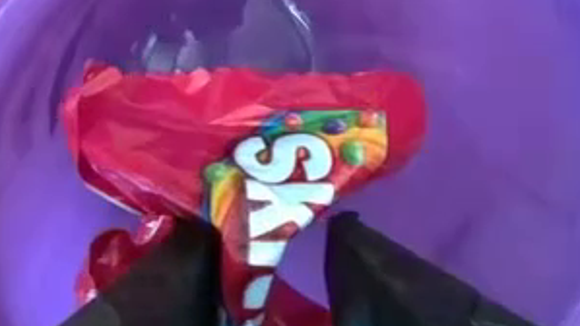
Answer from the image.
Which object lies further away from the lens, the purple bucket @ (555, 127) or the spot at pixel (295, 208)? Return JSON.
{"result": "purple bucket @ (555, 127)"}
Which object lies further away from the lens, the spot at pixel (470, 26) or the spot at pixel (237, 196)? Return JSON.
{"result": "spot at pixel (470, 26)"}
The purple bucket @ (555, 127) is how far from the spot at pixel (470, 26), in cm? Return JSON.
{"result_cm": 3.5}
Depth estimate for the spot at pixel (167, 210), please. Report lengths in cm. Return JSON.
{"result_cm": 9.9}
Tell me the distance between the spot at pixel (191, 86) and the spot at pixel (295, 208). Report lengths in cm. Return JSON.
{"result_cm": 2.4}
Tell me the distance from the viewpoint to the spot at pixel (239, 144). Report lengths in cm. Return JSON.
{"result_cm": 9.5}
I want to know how far the spot at pixel (237, 196) is from the spot at pixel (239, 144). Report lengths in cm. Return JSON.
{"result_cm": 0.8}
Looking at this photo, what's the depth of the spot at pixel (220, 214), in cm? Return JSON.
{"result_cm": 9.1}
